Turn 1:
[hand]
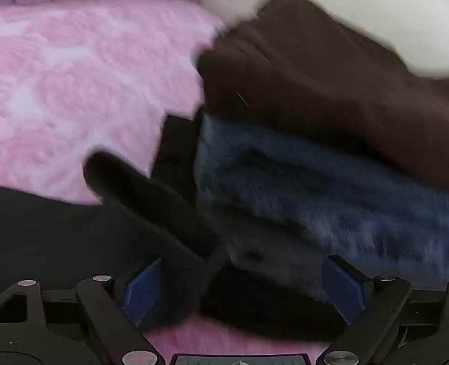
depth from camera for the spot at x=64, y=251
Approximately 19.8 cm.

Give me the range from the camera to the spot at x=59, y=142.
I'd say 29.1 cm.

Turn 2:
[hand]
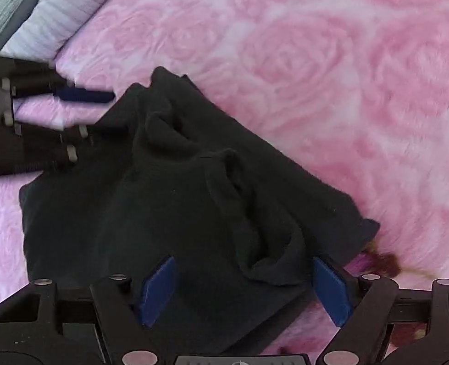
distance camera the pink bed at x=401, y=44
I'd say 20.6 cm.

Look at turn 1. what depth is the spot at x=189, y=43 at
That's 52.9 cm.

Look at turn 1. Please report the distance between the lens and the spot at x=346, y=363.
I'd estimate 5.5 cm.

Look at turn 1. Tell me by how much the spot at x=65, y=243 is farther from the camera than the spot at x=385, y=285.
I'd say 11.7 cm.

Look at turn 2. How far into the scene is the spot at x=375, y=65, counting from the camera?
Depth: 21.2 cm.

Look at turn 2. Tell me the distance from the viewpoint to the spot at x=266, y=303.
I'd estimate 14.8 cm.

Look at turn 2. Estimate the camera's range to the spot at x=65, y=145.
It's about 20.8 cm away.

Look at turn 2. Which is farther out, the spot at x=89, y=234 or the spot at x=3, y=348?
The spot at x=89, y=234 lies farther out.

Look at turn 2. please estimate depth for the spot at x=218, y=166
The depth is 17.7 cm.

